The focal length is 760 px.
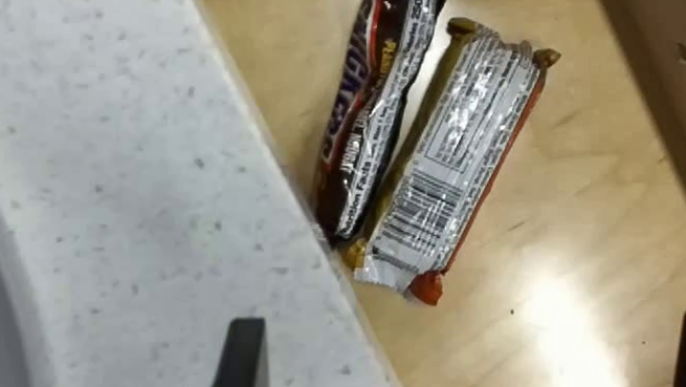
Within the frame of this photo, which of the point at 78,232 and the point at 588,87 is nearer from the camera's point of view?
the point at 78,232

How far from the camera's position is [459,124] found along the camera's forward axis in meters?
0.311

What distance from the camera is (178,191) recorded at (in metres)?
0.196

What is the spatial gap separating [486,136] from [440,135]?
0.018 metres

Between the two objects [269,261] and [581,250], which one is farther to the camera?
[581,250]

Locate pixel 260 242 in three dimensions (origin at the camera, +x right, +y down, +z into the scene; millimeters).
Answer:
(-21, 13, 197)

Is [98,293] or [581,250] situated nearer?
[98,293]

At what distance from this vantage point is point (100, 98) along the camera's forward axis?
7.67 inches

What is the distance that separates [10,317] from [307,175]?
18.4 centimetres

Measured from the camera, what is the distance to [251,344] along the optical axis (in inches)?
5.54

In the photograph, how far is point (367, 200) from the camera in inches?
12.57

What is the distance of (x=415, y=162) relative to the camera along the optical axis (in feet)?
1.021

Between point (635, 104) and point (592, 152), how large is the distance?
1.11 inches

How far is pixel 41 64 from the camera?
194 millimetres

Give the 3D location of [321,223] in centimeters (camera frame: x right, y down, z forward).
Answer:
(-0.9, 1.3, 32.2)

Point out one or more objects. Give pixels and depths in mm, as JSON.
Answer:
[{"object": "dark wrapped bar", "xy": [381, 88], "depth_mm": 318}, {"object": "silver-backed bar", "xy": [452, 151], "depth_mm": 310}]

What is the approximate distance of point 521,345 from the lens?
1.163 feet
